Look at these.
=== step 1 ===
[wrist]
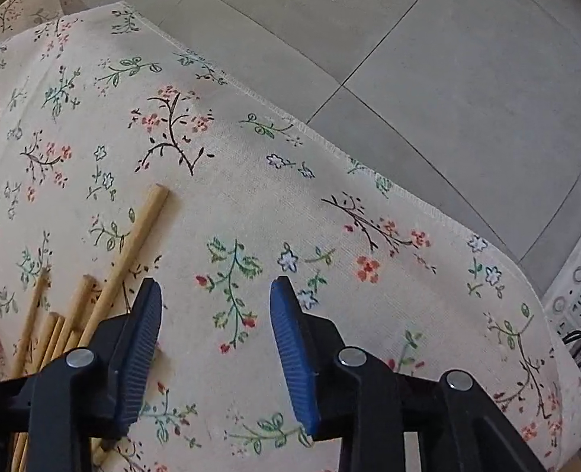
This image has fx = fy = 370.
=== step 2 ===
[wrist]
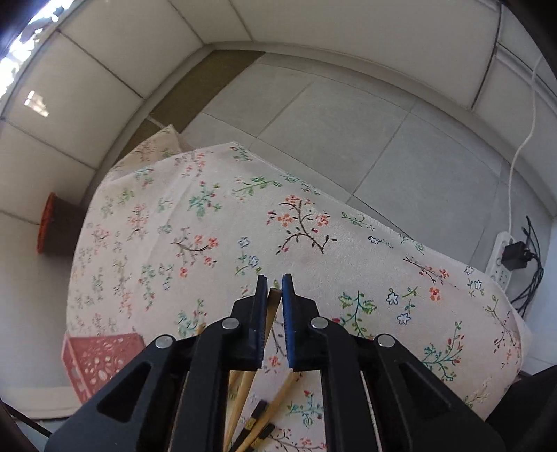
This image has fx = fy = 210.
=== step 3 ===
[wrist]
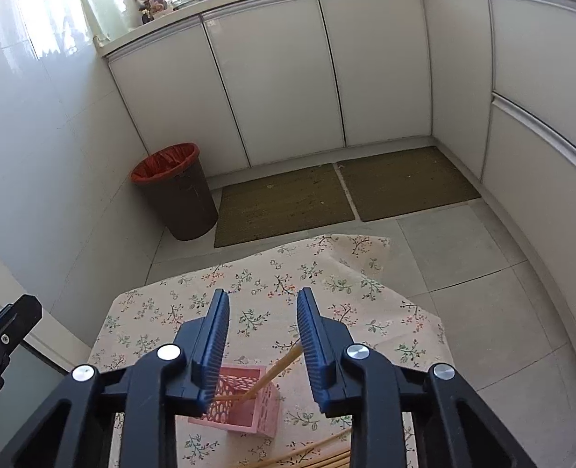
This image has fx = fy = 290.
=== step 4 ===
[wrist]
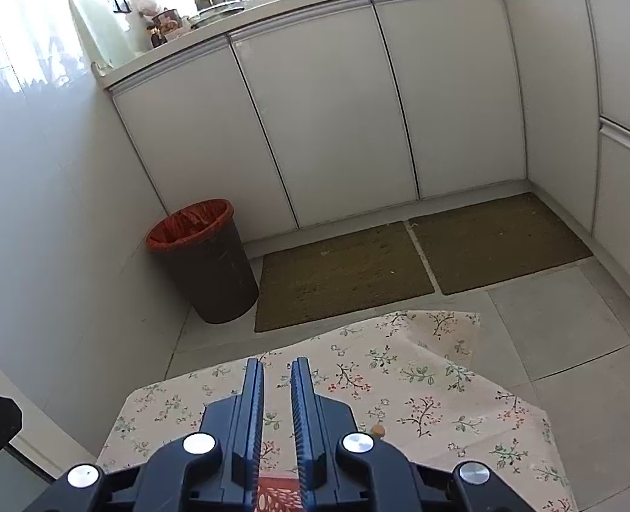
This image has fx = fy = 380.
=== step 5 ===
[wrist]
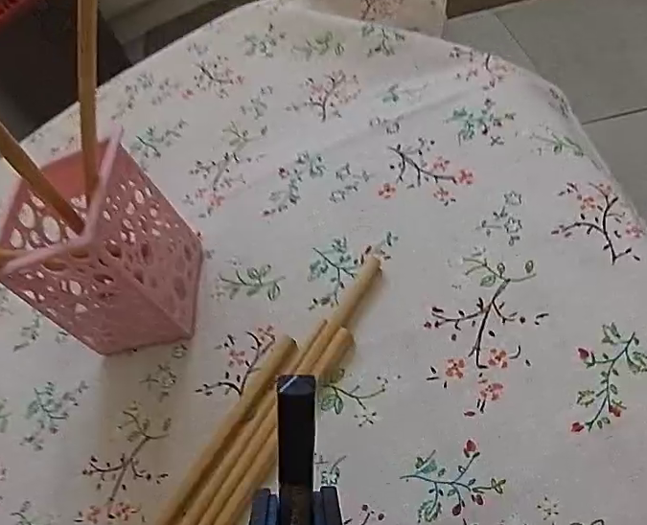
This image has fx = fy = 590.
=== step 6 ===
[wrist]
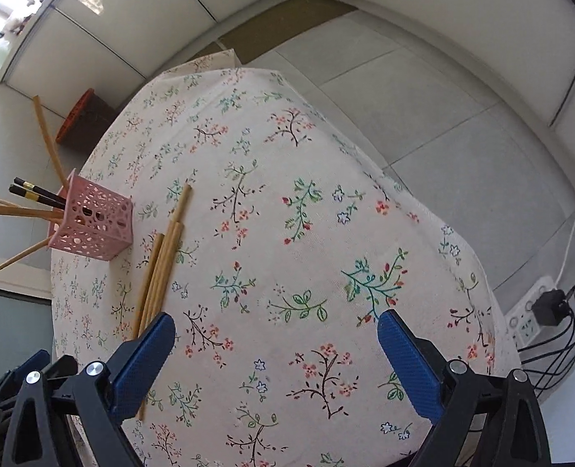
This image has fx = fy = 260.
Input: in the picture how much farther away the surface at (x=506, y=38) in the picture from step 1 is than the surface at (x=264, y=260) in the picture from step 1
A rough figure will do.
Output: 20 centimetres
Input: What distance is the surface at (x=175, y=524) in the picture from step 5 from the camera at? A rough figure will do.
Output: 26 centimetres
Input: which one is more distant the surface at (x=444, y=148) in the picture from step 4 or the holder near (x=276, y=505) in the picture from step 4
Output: the surface at (x=444, y=148) in the picture from step 4
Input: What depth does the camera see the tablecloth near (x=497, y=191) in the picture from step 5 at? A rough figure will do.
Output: 31 centimetres
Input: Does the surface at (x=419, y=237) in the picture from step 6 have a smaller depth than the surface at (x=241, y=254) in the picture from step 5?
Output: yep
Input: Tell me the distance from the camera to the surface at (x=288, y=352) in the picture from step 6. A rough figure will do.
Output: 17 centimetres
